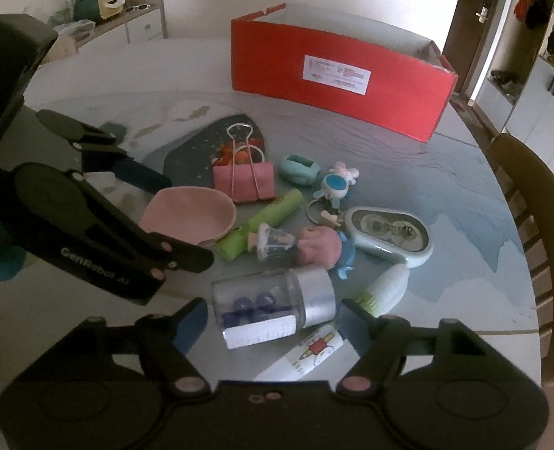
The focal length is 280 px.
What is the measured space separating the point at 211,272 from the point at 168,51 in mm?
540

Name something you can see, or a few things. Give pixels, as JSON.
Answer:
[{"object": "clear jar", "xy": [269, 306]}]

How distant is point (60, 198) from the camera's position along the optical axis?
0.10 metres

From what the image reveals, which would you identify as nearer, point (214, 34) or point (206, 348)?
point (206, 348)

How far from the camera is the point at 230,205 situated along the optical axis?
0.680 ft

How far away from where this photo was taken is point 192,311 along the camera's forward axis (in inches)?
4.18

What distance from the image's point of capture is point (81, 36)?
23.80 inches

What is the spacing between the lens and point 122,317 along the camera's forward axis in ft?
0.56

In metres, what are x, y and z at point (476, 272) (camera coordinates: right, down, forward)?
(0.186, 0.042, 0.212)

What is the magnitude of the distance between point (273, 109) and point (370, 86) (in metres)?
0.13

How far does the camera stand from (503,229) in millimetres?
248

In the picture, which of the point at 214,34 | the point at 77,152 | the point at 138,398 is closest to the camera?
the point at 138,398

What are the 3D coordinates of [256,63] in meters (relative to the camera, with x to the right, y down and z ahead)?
(-0.026, -0.210, 0.323)

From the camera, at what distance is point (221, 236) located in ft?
0.64

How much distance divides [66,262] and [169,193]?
126 mm

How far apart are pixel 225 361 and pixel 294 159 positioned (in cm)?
18.0

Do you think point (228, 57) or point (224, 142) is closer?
point (224, 142)

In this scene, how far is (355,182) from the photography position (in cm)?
26.7
